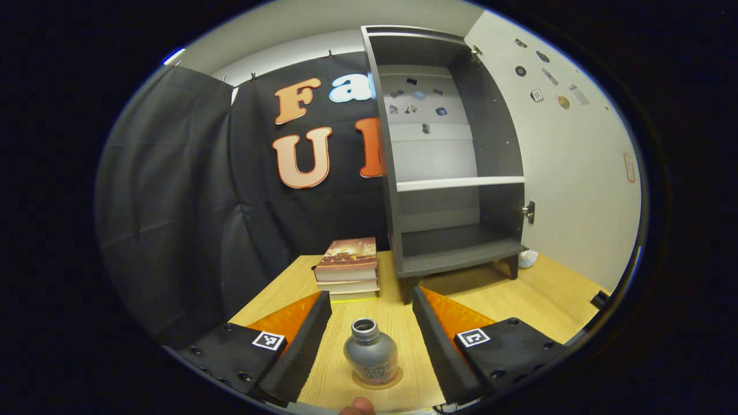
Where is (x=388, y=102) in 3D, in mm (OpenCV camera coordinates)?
(62, -484, 616)

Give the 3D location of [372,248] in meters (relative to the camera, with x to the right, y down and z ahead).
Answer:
(0.001, 0.142, 0.614)

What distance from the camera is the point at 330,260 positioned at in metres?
0.53

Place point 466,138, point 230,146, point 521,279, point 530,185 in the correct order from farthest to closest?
point 230,146
point 466,138
point 521,279
point 530,185

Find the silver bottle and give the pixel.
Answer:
(370,356)

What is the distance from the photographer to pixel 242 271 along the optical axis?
0.75 metres

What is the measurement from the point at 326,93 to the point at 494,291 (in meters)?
1.21

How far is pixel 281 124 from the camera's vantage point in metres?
0.81

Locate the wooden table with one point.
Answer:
(519, 300)

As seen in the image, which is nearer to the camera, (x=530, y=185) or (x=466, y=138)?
(x=530, y=185)

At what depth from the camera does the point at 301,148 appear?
2.732ft

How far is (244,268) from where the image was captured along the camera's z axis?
77.1 centimetres

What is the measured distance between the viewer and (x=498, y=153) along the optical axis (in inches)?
18.38

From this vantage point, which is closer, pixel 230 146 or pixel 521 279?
pixel 521 279

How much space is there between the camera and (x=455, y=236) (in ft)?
1.79

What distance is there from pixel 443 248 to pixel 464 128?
0.54 meters

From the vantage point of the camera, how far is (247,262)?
31.35 inches

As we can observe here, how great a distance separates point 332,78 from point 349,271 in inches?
42.77

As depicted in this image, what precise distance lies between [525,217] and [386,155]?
38.9 centimetres
